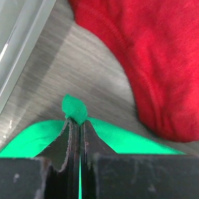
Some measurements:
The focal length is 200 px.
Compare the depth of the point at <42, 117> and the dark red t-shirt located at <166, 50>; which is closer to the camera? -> In the depth comparison of the point at <42, 117> and the dark red t-shirt located at <166, 50>, the closer one is the dark red t-shirt located at <166, 50>.
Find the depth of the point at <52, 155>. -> In camera coordinates, the point at <52, 155> has a depth of 7.8 cm.
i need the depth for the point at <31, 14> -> From the lens, the point at <31, 14> is about 19.0 cm away.
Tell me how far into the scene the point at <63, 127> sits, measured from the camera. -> In camera coordinates, the point at <63, 127> has a depth of 11.8 cm.
